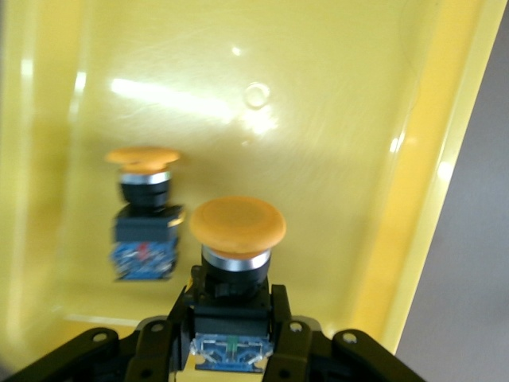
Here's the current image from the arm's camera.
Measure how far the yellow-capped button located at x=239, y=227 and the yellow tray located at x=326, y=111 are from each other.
~11.6 cm.
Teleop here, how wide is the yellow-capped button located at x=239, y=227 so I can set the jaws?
~4.0 cm.
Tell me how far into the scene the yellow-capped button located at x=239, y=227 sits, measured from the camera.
~12.9 cm.
